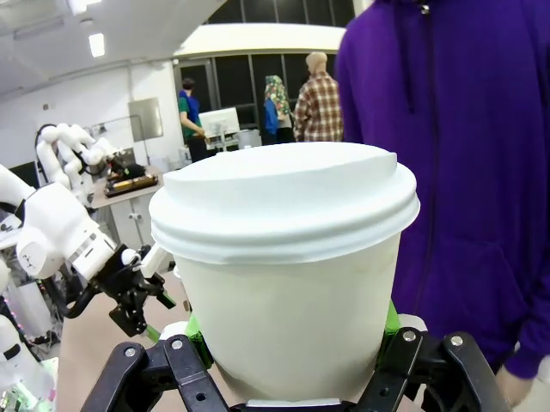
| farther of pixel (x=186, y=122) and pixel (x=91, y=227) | Pixel (x=186, y=122). |
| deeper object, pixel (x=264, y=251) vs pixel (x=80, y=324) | Pixel (x=80, y=324). |
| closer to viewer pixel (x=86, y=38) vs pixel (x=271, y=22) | Pixel (x=86, y=38). |
